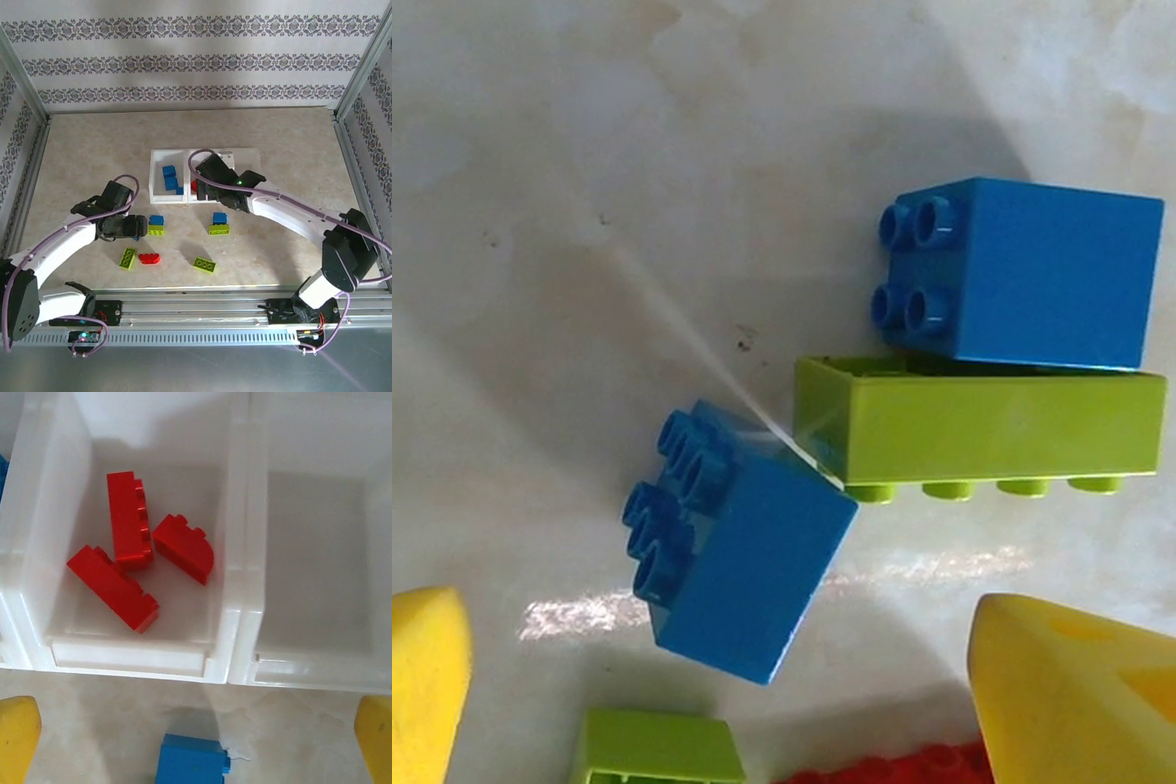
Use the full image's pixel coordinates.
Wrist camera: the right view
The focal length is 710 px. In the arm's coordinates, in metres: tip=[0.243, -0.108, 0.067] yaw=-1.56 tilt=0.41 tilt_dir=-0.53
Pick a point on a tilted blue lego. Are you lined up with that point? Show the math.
Tilted blue lego: at (736, 552)
Where the gripper would land: (706, 596)
Error right in the image ≈ 0.005 m
Error up in the image ≈ 0.006 m
Image right, in the arm's axes = (cos(yaw), sin(yaw)) = (cos(-1.56), sin(-1.56)) = (0.011, -1.000)
Image up, in the arm's axes = (-sin(yaw), cos(yaw)) = (1.000, 0.011)
Move = error right × image right + error up × image up = 0.005 × (0.011, -1.000) + 0.006 × (1.000, 0.011) = (0.006, -0.005) m
New position = tip + move = (0.243, -0.108) + (0.006, -0.005) = (0.249, -0.113) m
Distance to move = √(0.006² + (-0.005)²) = 0.008 m
Lined up (within 0.02 m)? 0.008 < 0.02, so yes
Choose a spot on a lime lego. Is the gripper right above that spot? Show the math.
Lime lego: at (981, 422)
Where the gripper would land: (706, 596)
Error right in the image ≈ 0.053 m
Error up in the image ≈ 0.021 m
Image right, in the arm's axes = (cos(yaw), sin(yaw)) = (cos(-1.56), sin(-1.56)) = (0.011, -1.000)
Image up, in the arm's axes = (-sin(yaw), cos(yaw)) = (1.000, 0.011)
Move = error right × image right + error up × image up = 0.053 × (0.011, -1.000) + 0.021 × (1.000, 0.011) = (0.022, -0.053) m
New position = tip + move = (0.243, -0.108) + (0.022, -0.053) = (0.265, -0.161) m
Distance to move = √(0.022² + (-0.053)²) = 0.057 m
Lined up (within 0.02 m)? 0.057 ≥ 0.02, so no
